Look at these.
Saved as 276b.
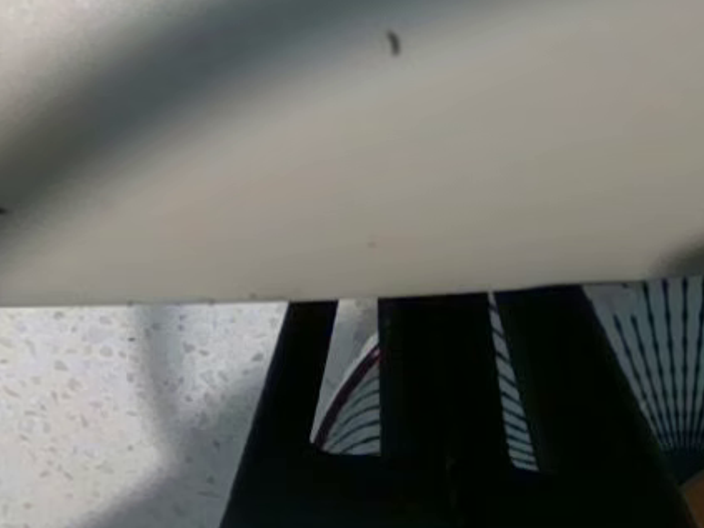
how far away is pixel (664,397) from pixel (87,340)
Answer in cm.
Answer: approximately 13.9 cm
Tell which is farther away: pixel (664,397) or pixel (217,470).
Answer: pixel (217,470)
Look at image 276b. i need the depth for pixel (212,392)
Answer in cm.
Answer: approximately 27.4 cm
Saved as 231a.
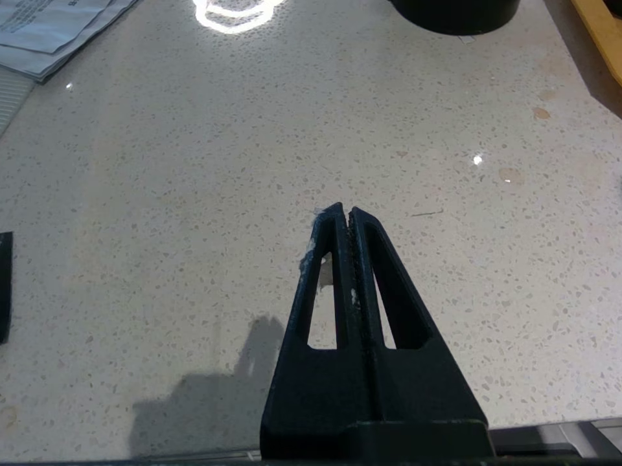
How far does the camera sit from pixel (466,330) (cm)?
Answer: approximately 26.6 cm
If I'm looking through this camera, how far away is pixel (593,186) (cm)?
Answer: approximately 32.0 cm
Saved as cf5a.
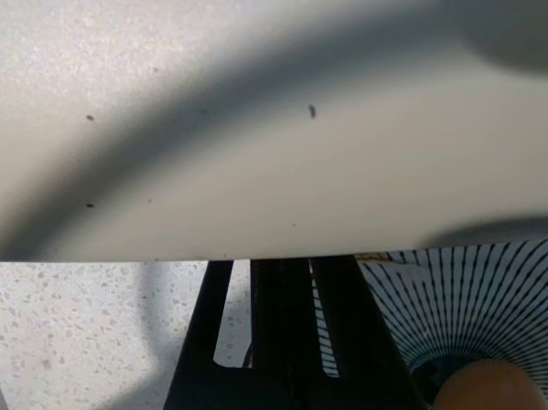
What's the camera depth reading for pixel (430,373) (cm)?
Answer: approximately 23.7 cm
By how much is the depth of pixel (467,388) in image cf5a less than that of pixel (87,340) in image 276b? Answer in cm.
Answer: 5.6 cm
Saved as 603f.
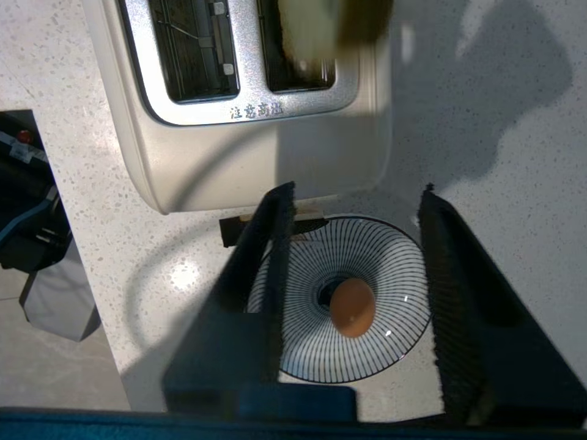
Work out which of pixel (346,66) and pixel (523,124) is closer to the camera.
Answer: pixel (346,66)
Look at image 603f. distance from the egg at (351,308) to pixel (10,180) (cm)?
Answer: approximately 93.6 cm
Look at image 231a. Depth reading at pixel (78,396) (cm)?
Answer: approximately 24.9 cm
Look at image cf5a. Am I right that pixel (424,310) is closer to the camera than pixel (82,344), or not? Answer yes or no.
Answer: yes
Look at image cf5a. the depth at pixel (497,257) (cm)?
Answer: approximately 21.2 cm
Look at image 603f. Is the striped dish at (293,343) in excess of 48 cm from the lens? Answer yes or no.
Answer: no
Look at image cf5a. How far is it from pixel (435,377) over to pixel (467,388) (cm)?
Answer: approximately 2.1 cm
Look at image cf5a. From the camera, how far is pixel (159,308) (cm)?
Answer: approximately 26.7 cm
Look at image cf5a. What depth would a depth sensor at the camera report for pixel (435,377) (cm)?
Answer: approximately 23.6 cm
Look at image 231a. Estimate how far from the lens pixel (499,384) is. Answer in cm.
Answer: approximately 25.0 cm
